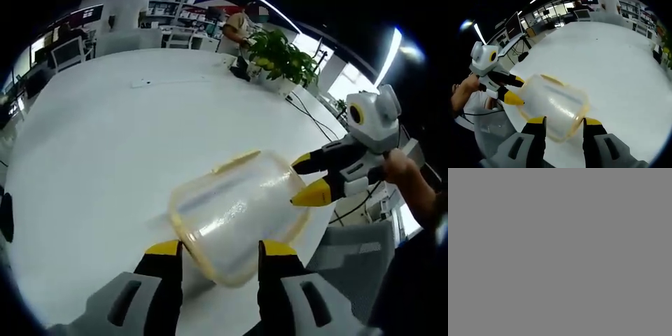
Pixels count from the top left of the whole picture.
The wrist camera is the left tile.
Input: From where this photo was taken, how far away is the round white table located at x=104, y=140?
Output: 196 mm.
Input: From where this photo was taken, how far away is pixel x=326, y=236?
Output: 255 mm.
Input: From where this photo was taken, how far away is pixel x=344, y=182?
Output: 115 mm.
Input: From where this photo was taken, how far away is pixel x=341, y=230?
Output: 232 mm.
